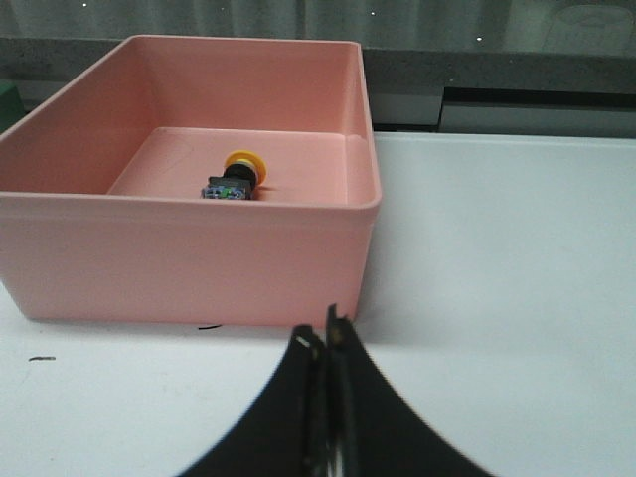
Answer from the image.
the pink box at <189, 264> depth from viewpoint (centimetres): 28.2
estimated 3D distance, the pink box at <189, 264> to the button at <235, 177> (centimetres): 14.8
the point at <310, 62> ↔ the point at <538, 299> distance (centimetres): 31.7
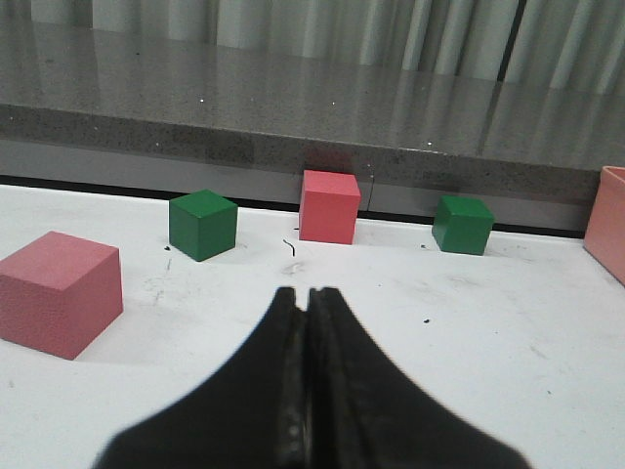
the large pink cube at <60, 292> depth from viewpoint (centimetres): 31.1
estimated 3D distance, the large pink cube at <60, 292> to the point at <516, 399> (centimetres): 32.7
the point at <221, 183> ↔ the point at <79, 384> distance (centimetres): 30.2
